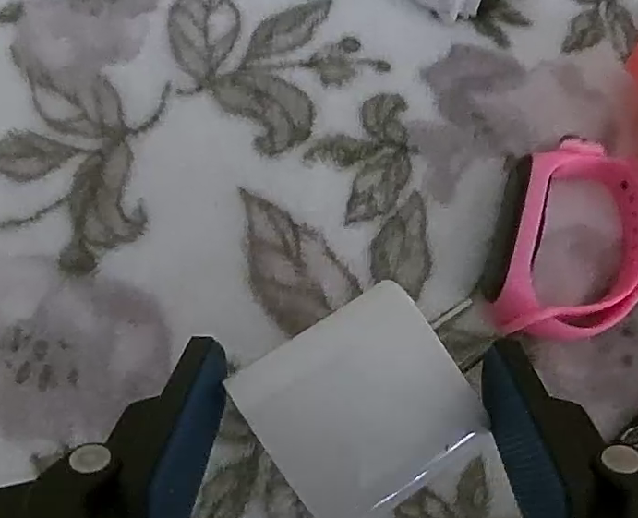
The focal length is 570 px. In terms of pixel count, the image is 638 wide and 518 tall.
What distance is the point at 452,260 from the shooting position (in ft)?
0.529

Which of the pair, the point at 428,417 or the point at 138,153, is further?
the point at 138,153

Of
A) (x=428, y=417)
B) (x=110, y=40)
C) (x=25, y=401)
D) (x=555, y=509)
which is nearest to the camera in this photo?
(x=555, y=509)

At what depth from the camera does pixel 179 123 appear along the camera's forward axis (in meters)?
0.169

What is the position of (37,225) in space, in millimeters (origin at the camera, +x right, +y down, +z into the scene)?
(-87, -9, 160)

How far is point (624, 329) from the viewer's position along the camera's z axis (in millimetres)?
157

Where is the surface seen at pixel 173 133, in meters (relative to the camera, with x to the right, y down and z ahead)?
(-0.045, -0.038, 0.168)

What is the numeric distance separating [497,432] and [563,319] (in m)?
0.054

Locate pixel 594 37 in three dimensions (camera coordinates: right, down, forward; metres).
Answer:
(0.103, -0.081, 0.182)

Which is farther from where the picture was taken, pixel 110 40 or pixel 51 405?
pixel 110 40

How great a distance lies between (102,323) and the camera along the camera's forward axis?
0.505ft

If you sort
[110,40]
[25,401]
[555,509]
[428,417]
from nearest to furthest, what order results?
1. [555,509]
2. [428,417]
3. [25,401]
4. [110,40]

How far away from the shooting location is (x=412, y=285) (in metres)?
0.159

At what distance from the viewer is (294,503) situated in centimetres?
14.4

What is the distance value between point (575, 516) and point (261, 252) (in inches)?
4.46

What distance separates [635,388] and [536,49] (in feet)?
0.393

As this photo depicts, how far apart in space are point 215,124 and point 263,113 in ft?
0.050

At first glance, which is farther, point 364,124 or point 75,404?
point 364,124

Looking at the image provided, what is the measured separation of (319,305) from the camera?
0.157 meters

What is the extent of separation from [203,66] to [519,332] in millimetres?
128

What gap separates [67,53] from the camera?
0.175 m

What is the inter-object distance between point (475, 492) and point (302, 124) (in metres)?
0.120

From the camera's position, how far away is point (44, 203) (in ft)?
0.531
